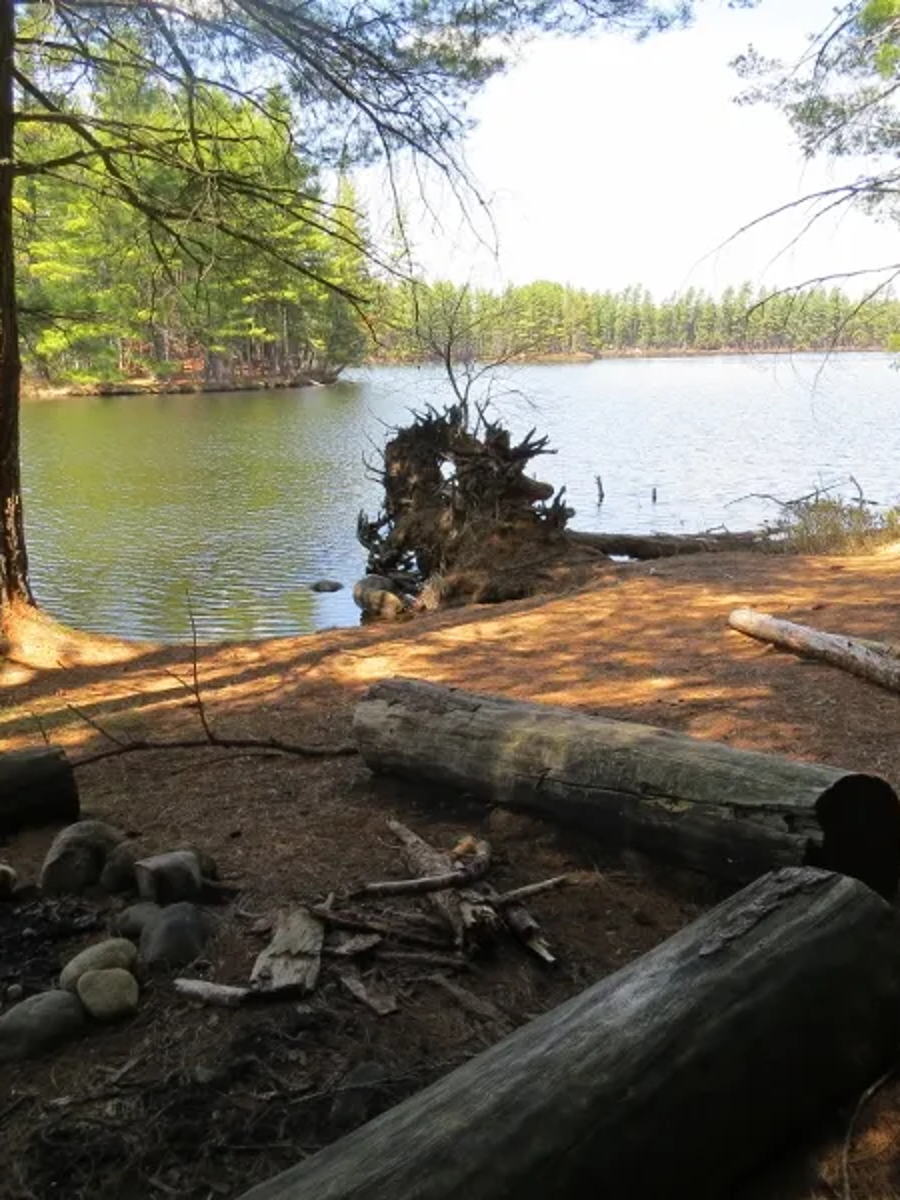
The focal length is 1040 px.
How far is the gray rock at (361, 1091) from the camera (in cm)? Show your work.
Edge pixels: (371, 1060), (347, 1130)
Physical span ≈ 17.0 cm
Span in pixels = √((371 − 347)² + (1130 − 1060)²) = 74 px
Distance = focal length × physical span ÷ span in pixels = 1040 × 17.0 ÷ 74 = 238.9 cm
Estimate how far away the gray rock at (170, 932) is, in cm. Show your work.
Edge pixels: (139, 936), (209, 936)
Physical span ≈ 21.2 cm
Span in pixels = 209 − 139 = 70 px
Distance = focal length × physical span ÷ span in pixels = 1040 × 21.2 ÷ 70 = 315.0 cm
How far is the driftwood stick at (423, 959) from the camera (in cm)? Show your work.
Edge pixels: (376, 952), (469, 963)
Physical span ≈ 27.0 cm
Span in pixels = √((469 − 376)² + (963 − 952)²) = 94 px
Distance = focal length × physical span ÷ span in pixels = 1040 × 27.0 ÷ 94 = 298.7 cm
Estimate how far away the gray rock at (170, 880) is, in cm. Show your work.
Edge pixels: (134, 877), (205, 877)
Physical span ≈ 24.0 cm
Span in pixels = 205 − 134 = 71 px
Distance = focal length × physical span ÷ span in pixels = 1040 × 24.0 ÷ 71 = 351.5 cm
